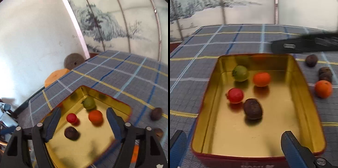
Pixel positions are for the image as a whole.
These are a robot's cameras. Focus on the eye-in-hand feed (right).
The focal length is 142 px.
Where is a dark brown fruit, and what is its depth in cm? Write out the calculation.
Location: (252, 108)
Edge pixels: (250, 98), (255, 119)
Size in pixels = √((255 - 250)² + (119 - 98)²) = 22 px
Physical size ≈ 3.7 cm
Distance = focal length × physical size / size in pixels = 142 × 3.7 / 22 = 23.9 cm
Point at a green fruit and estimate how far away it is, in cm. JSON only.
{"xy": [240, 73], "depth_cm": 30.0}
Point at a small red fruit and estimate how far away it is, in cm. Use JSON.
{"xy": [235, 95], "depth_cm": 25.7}
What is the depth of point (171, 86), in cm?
34.1
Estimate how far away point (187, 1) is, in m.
1.068
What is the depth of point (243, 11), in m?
0.984
